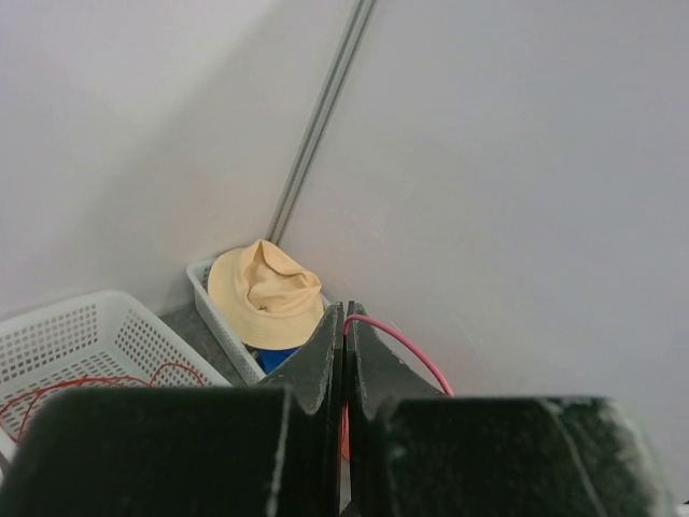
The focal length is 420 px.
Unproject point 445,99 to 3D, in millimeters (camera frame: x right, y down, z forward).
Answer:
(165, -280, 733)

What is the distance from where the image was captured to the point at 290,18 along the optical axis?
2.261ft

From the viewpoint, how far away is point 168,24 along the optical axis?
55.5 centimetres

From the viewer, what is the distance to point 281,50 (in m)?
0.714

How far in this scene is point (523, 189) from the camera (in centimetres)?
68.9

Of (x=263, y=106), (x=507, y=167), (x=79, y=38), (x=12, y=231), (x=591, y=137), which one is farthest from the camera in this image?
(x=263, y=106)

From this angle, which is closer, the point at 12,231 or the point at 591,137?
the point at 12,231

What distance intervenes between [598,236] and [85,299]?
0.824m

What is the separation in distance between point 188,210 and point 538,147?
0.616 meters

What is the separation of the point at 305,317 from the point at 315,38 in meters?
0.523

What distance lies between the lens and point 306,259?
993mm

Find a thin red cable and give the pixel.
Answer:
(401, 338)

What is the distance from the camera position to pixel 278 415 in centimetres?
3.5

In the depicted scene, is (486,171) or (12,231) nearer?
(12,231)

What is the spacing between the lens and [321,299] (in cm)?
93.9

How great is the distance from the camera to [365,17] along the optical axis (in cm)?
78.4

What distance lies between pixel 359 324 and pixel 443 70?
28.18 inches

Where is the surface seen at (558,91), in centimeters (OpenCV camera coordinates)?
(31.5, -25.6, 63.3)
